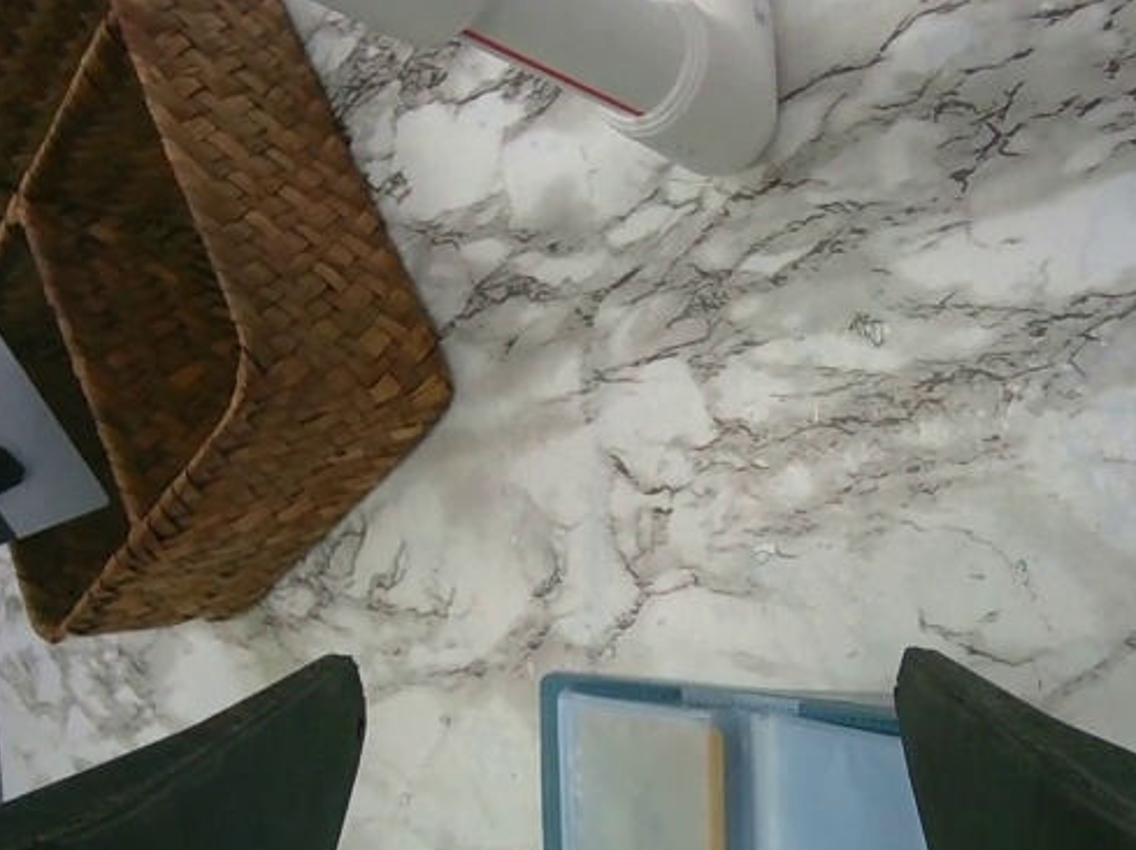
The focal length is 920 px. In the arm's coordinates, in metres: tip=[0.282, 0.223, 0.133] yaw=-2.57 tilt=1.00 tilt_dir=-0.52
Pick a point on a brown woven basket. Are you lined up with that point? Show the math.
Brown woven basket: pixel (196, 282)
Where the gripper would land if lowered straight down: (895, 617)
Offset right in the image ≈ -0.298 m
Offset up in the image ≈ 0.132 m
Image right, in the arm's axes = (cos(yaw), sin(yaw)) = (cos(-2.57), sin(-2.57)) = (-0.841, -0.541)
Image up, in the arm's axes = (-sin(yaw), cos(yaw)) = (0.541, -0.841)
Move = offset right × image right + offset up × image up = -0.298 × (-0.841, -0.541) + 0.132 × (0.541, -0.841) = (0.322, 0.050) m
New position = tip + move = (0.282, 0.223) + (0.322, 0.050) = (0.604, 0.273) m
Length of the move = √(0.322² + 0.050²) = 0.326 m
Lined up (within 0.02 m)? 0.326 ≥ 0.02, so no
